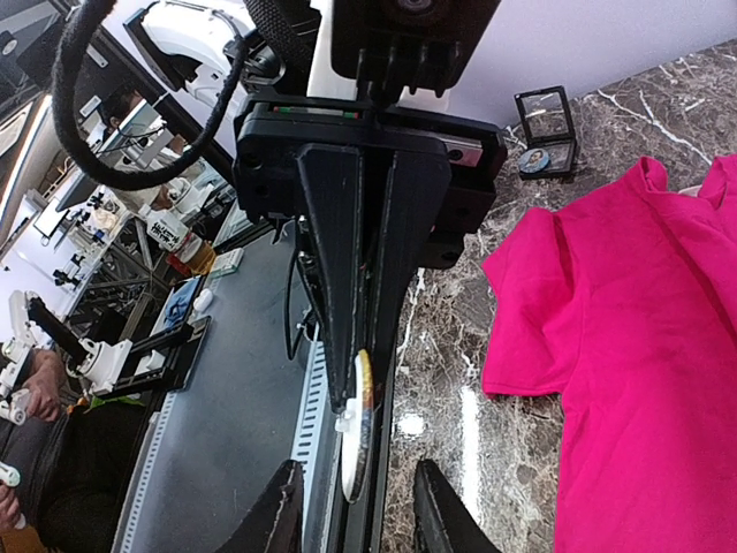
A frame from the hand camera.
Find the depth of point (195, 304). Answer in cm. 78.8 cm
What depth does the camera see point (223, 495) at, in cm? 42.7 cm
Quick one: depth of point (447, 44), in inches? 3.2 in
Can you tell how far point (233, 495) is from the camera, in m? 0.419 m
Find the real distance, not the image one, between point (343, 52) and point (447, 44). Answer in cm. 2.5 cm
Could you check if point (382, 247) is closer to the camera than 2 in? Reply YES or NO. NO
